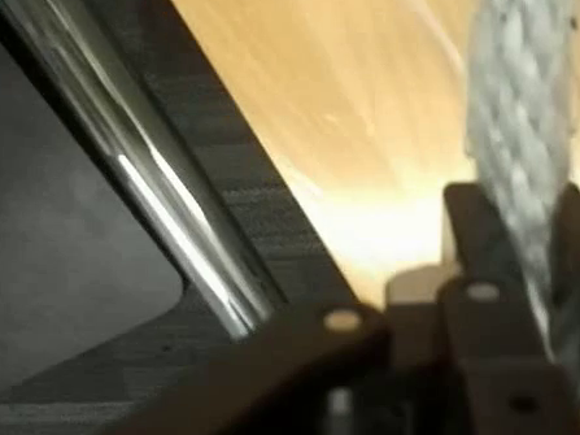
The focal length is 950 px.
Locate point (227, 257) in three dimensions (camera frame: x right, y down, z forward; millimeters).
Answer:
(-23, 15, 371)

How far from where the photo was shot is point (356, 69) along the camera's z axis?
0.919 ft

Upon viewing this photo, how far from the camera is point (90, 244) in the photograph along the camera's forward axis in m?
0.498

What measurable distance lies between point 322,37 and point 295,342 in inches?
7.04

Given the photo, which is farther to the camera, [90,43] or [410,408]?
[90,43]

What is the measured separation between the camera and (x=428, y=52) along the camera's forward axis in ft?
0.888

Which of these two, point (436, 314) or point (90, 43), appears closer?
point (436, 314)

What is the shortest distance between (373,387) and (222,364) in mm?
19

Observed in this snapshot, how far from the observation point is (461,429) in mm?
95

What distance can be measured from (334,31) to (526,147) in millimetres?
140

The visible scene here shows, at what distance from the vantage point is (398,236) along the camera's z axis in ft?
0.978

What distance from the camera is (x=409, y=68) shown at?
274mm

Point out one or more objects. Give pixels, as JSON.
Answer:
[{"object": "rope", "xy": [537, 3]}]

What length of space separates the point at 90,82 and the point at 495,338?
0.861ft

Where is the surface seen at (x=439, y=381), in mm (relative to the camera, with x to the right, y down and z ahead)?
(19, 20, 118)

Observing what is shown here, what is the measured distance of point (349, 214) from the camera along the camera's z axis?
301 millimetres

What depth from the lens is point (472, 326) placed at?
0.116m
